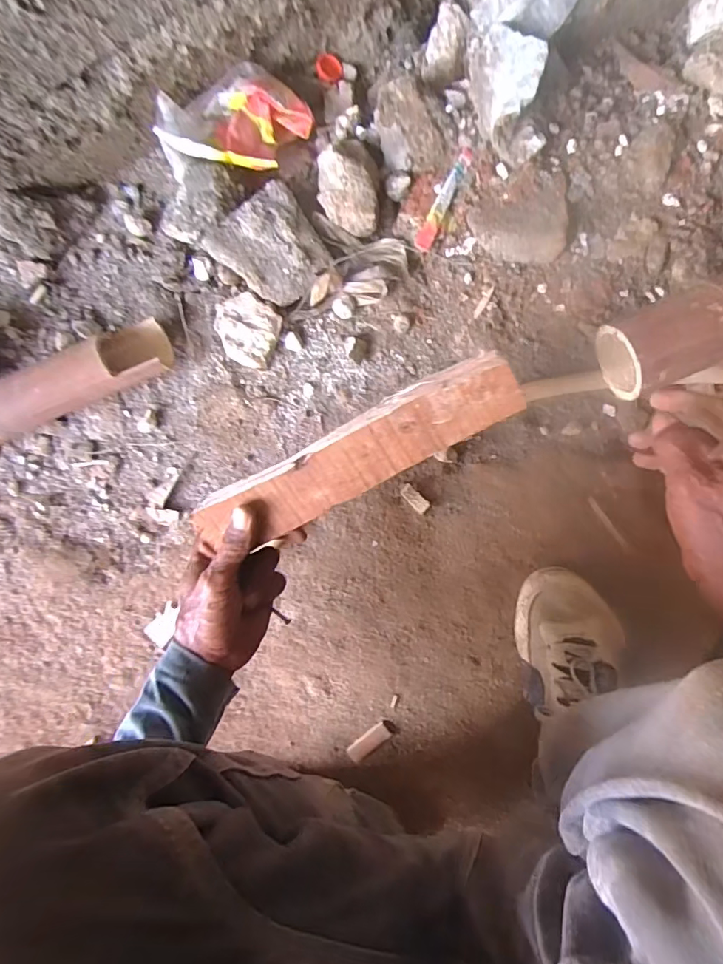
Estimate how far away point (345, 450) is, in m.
0.358
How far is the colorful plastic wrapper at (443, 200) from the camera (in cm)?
49.4
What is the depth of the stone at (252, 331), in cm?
54.1
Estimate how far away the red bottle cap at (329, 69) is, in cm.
53.0
